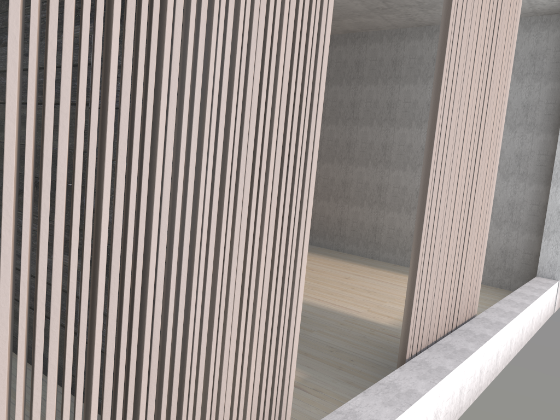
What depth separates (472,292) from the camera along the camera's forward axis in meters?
3.03

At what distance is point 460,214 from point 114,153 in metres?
1.80

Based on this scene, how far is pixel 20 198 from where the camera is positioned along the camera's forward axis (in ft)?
8.01

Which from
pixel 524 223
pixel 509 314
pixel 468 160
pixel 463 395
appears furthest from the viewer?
pixel 524 223

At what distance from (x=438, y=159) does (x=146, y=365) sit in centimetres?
168

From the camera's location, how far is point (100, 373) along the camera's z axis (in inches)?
79.9

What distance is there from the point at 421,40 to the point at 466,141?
3457 mm

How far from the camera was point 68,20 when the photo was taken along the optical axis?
2.72 ft

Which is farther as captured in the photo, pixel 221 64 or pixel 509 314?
pixel 509 314

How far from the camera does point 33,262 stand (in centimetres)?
238

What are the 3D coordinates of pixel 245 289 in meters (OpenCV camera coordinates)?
(-0.09, 0.21, 1.30)

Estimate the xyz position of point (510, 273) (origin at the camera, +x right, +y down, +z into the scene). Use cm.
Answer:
(238, 65, 501)

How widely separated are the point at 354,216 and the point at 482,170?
3.33 meters

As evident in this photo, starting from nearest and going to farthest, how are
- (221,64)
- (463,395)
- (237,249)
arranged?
(221,64), (237,249), (463,395)

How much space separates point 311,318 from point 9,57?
3.04 metres

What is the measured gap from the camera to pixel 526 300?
11.9 ft

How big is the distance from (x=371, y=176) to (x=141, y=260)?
517 centimetres

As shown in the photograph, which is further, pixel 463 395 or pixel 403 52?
pixel 403 52

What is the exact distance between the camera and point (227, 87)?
114 cm

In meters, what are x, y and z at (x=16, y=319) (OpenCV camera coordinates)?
(-1.37, 0.56, 2.51)

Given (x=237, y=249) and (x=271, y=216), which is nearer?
(x=237, y=249)

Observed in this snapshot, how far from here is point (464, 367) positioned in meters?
2.35

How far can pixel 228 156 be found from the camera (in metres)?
1.18
